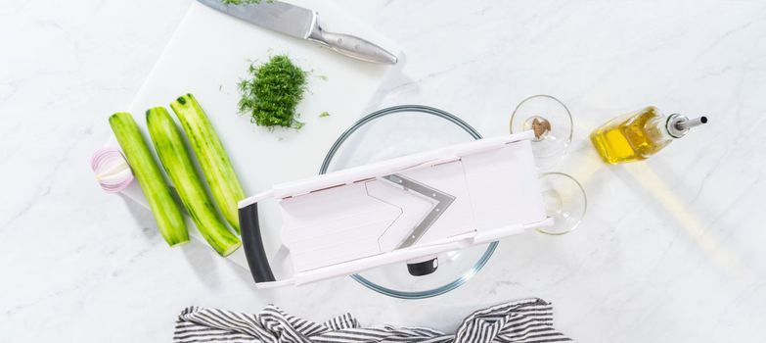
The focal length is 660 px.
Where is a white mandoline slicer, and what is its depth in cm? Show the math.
Pixel: (400, 211)
Edges: (245, 246), (535, 178)
Span in pixels = √((535 − 245)² + (246 − 178)²) = 298 px
Actual span ≈ 31.2 cm
Distance from the camera = focal length × actual span / span in pixels = 660 × 31.2 / 298 = 69.1 cm
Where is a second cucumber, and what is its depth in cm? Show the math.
Pixel: (188, 181)
Edges: (151, 109), (227, 254)
Span in pixels = √((227 − 151)² + (254 − 109)²) = 164 px
Actual span ≈ 21.2 cm
Distance from the camera = focal length × actual span / span in pixels = 660 × 21.2 / 164 = 85.3 cm
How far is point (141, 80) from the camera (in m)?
0.89
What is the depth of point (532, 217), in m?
0.69
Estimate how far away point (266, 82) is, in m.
0.84
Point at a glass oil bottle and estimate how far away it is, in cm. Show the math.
Pixel: (640, 134)
Edges: (594, 146), (706, 118)
Span in pixels = √((706 − 594)² + (146 − 118)²) = 115 px
Actual span ≈ 14.9 cm
Distance from the camera = focal length × actual span / span in pixels = 660 × 14.9 / 115 = 85.5 cm
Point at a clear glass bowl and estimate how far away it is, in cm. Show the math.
Pixel: (393, 144)
Edges: (389, 107), (432, 295)
Span in pixels = √((432 − 389)² + (295 − 107)²) = 193 px
Actual span ≈ 25.1 cm
Distance from the camera = focal length × actual span / span in pixels = 660 × 25.1 / 193 = 85.8 cm
